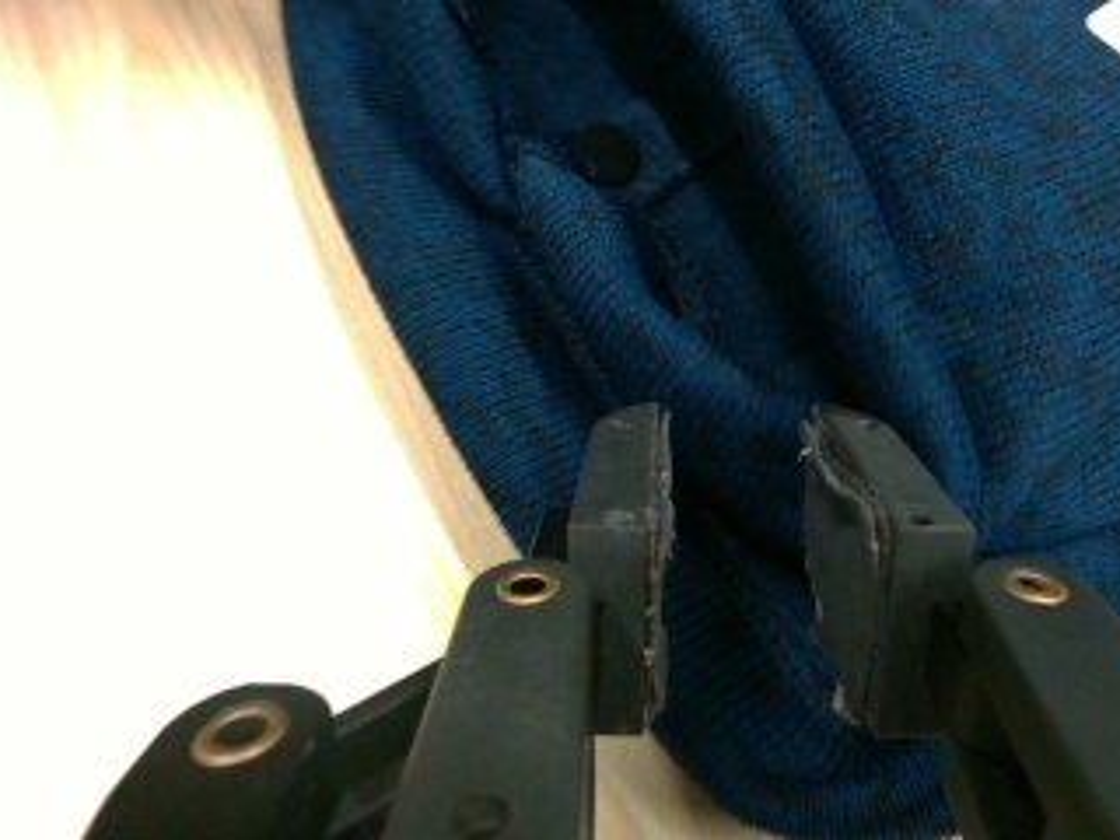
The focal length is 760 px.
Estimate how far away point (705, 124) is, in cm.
13.0
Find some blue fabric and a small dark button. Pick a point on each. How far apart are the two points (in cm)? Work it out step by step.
Blue fabric: at (981, 264), depth ≈ 11.1 cm
Small dark button: at (607, 148), depth ≈ 13.5 cm
Offset in the image plane ≈ 6.2 cm
Depth offset = 13.5 − 11.1 = 2.4 cm
Distance = √(offset in the image plane² + depth offset²) = √(6.2² + 2.4²) = 6.6 cm
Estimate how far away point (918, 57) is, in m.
0.116
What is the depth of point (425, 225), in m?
0.131
